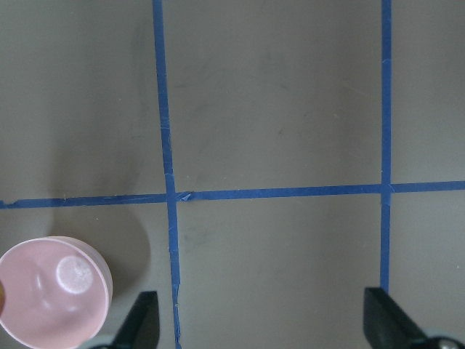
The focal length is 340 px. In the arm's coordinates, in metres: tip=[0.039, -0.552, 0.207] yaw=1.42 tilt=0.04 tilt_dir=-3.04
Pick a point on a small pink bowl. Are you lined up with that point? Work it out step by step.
Small pink bowl: pixel (55, 279)
Going straight down, the gripper lands at: (248, 215)
Offset right in the picture ≈ -0.225 m
Offset up in the picture ≈ -0.072 m
Picture right, in the arm's axes = (cos(yaw), sin(yaw)) = (cos(1.42), sin(1.42)) = (0.150, 0.989)
Picture up, in the arm's axes = (-sin(yaw), cos(yaw)) = (-0.989, 0.150)
Move = offset right × picture right + offset up × picture up = -0.225 × (0.150, 0.989) + (-0.072) × (-0.989, 0.150) = (0.037, -0.233) m
Goal = tip + move = (0.039, -0.552) + (0.037, -0.233) = (0.076, -0.785) m
Distance to move = √(0.037² + (-0.233)²) = 0.236 m
Lined up (within 0.02 m)? 0.236 ≥ 0.02, so no
